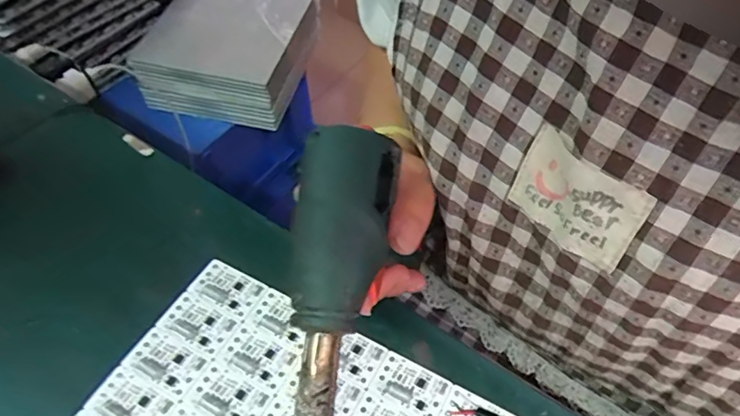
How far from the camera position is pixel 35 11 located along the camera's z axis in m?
0.748

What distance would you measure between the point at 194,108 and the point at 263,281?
607 millimetres

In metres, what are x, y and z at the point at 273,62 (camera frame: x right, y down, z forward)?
(-0.139, -0.212, 0.791)

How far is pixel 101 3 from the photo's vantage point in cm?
82.0

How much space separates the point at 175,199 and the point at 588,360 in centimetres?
27.7

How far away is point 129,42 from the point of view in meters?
0.883

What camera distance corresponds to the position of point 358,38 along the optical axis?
1819mm

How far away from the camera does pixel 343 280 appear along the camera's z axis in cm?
20.4

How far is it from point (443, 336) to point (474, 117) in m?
0.127

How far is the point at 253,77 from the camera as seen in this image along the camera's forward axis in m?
0.771

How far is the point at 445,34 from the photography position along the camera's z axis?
25.0 cm

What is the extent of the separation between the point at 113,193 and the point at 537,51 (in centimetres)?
28.7

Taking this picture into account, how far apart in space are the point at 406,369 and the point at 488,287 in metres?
0.063

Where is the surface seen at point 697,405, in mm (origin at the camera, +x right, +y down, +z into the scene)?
(164, 99, 243)

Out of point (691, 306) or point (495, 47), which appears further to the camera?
point (495, 47)

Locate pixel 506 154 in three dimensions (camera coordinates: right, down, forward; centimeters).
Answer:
(6.3, -2.5, 23.6)

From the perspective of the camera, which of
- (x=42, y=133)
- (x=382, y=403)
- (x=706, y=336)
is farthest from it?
(x=42, y=133)

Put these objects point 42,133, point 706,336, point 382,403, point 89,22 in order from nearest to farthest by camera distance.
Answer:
point 706,336 < point 382,403 < point 42,133 < point 89,22

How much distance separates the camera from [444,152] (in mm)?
257

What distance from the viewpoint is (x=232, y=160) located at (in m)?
0.883

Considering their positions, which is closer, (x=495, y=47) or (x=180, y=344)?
(x=495, y=47)

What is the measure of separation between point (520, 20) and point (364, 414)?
0.665 feet

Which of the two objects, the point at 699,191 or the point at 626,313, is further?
the point at 626,313
